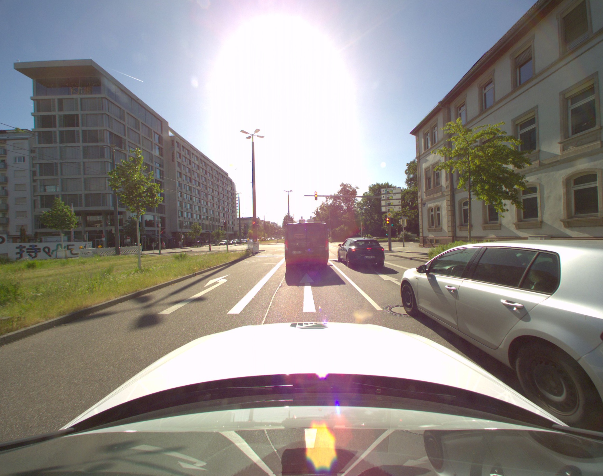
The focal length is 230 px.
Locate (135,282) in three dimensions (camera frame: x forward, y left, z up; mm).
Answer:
(6792, 5110, -1361)

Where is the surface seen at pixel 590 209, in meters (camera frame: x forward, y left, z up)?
(9.83, -12.41, 1.18)

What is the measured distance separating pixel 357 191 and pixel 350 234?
19473 mm

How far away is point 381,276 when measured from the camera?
8.22 meters

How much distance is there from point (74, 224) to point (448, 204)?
3376 cm

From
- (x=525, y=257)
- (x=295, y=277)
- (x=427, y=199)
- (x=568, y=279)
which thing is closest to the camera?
(x=568, y=279)

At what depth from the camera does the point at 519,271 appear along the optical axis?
228cm

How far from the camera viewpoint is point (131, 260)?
1824cm

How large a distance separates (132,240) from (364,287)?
52989mm

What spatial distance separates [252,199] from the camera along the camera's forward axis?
23297 millimetres

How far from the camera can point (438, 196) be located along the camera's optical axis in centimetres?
2024

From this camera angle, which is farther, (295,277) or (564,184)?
(564,184)

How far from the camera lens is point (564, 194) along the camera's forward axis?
10.6 metres

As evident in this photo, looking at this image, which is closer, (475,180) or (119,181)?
(119,181)

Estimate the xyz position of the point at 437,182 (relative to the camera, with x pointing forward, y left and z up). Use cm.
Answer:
(2448, -1434, 578)

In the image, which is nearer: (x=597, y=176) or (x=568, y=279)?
(x=568, y=279)

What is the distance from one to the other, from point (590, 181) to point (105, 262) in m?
29.3

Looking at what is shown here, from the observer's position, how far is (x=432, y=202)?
21343 mm

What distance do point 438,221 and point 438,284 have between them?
20.3 metres

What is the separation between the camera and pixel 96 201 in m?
44.2

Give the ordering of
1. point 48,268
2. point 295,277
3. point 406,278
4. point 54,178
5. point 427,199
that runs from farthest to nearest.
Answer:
1. point 54,178
2. point 427,199
3. point 48,268
4. point 295,277
5. point 406,278

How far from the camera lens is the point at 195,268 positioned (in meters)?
9.82

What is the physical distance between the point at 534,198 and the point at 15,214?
83.7 metres
